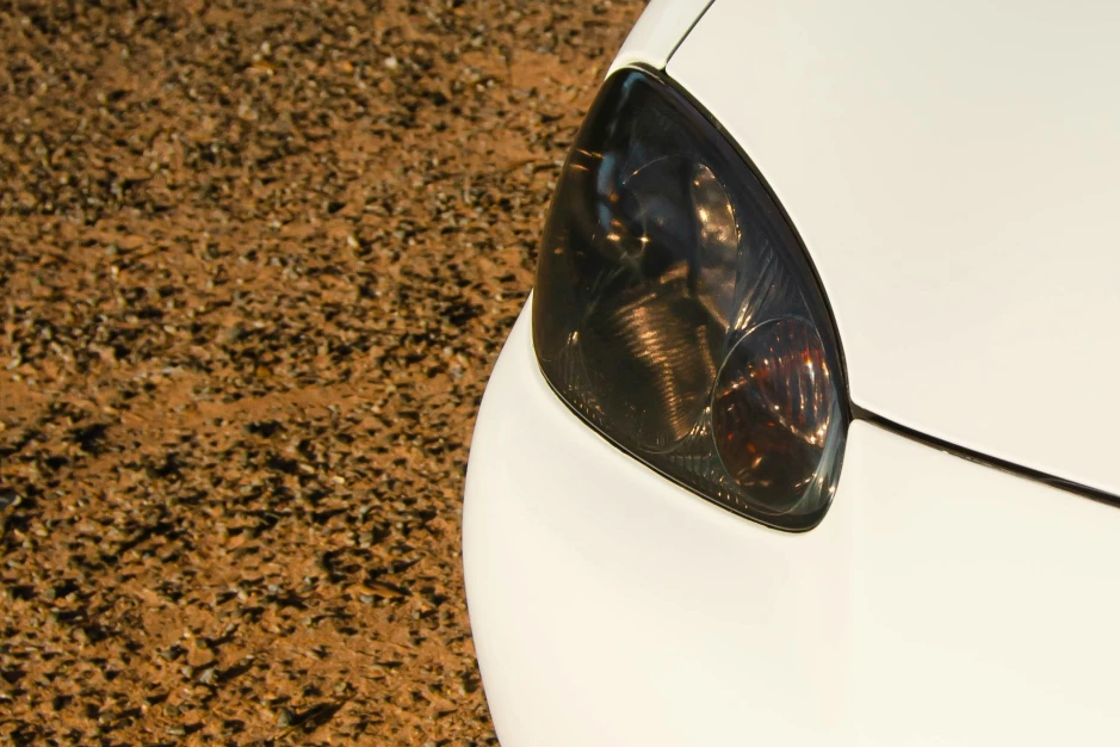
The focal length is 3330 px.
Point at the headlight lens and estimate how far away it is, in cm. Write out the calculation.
Pixel: (687, 309)
Edges: (596, 100), (787, 523)
Span in the image = √((787 − 596)² + (523 − 100)²) = 464 px
Actual span ≈ 22.6 cm
Depth = focal length × actual span ÷ span in the image = 3330 × 22.6 ÷ 464 = 162.2 cm
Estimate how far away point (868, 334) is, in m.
1.541
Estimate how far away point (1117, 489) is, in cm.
143.9
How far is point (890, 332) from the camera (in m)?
1.536
